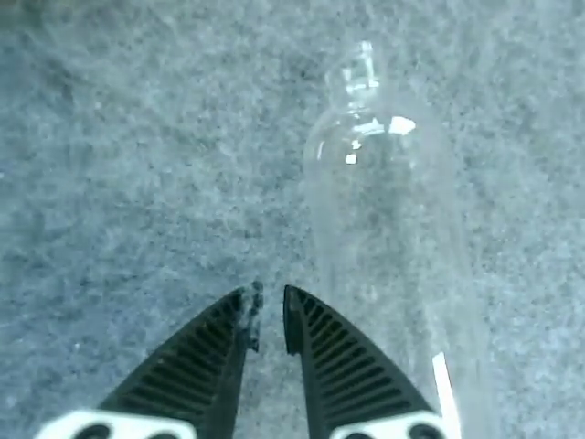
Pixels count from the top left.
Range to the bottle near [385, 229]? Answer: The bottle near [385, 229] sits about 13.9 cm away.
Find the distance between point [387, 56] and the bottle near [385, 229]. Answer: About 6.1 cm apart.
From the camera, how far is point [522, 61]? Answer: Point [522, 61] sits about 15.2 cm away.
